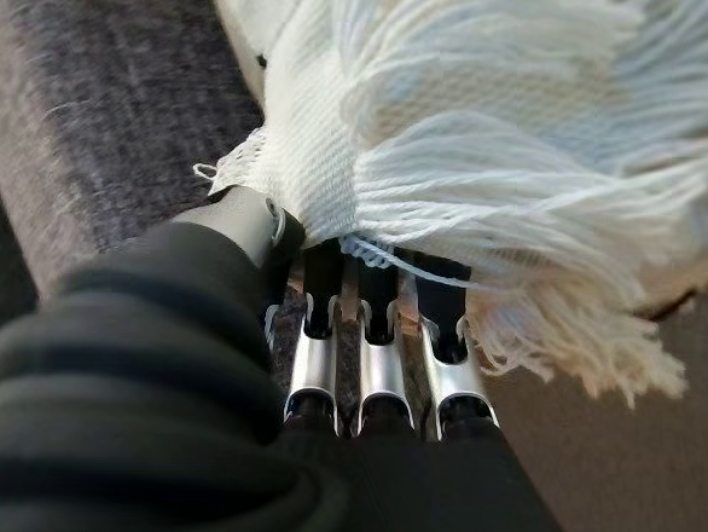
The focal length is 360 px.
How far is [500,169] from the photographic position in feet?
0.290

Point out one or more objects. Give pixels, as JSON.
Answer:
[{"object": "cushion", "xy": [483, 128]}]

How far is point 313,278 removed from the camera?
101mm

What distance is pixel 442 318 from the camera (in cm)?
9.4

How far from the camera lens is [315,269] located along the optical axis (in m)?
0.101

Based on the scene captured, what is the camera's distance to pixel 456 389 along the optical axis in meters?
0.085
